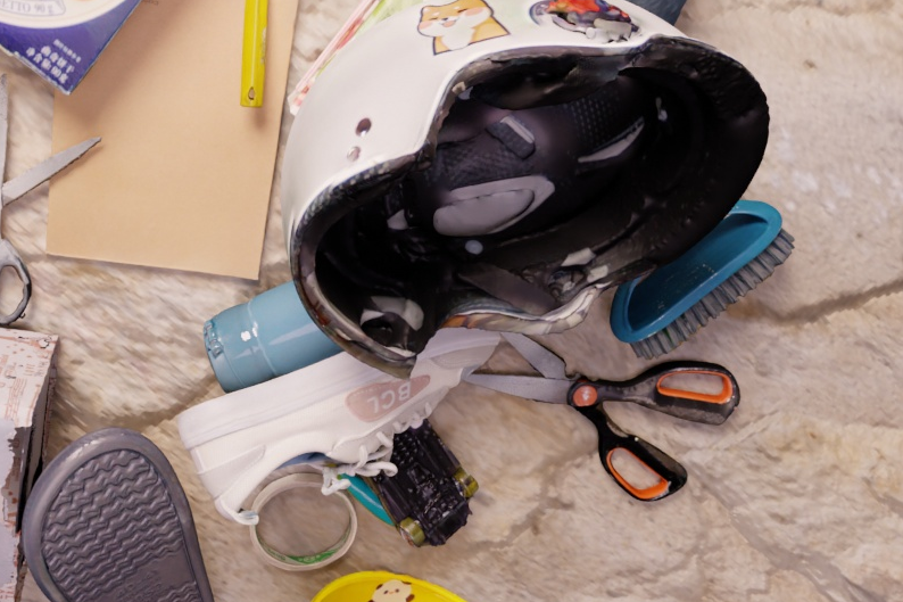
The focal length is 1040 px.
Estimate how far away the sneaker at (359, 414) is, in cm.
70.7
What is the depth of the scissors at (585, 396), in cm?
81.5
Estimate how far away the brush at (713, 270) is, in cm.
75.3
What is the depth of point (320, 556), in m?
0.82
